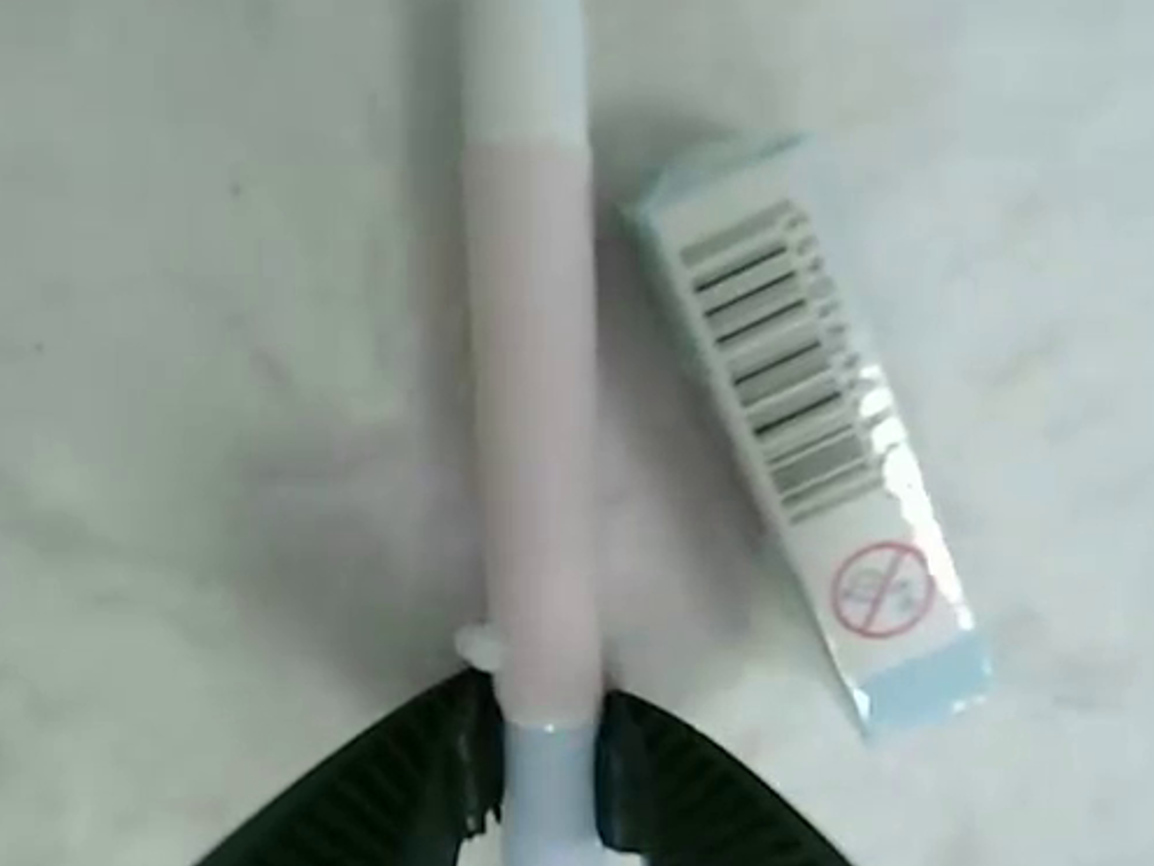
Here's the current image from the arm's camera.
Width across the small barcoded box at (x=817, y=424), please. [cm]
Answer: 1.5
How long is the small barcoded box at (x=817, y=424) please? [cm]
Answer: 6.1
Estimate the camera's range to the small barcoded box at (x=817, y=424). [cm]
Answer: 9.8
